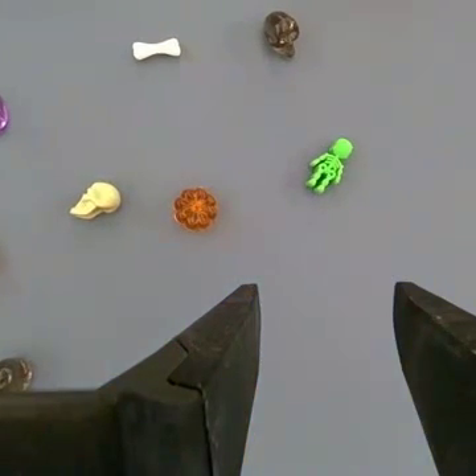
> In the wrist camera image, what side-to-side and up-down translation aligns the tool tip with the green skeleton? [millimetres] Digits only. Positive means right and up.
(+13, +5)
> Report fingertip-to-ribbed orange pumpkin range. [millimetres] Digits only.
139
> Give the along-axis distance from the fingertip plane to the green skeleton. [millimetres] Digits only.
149
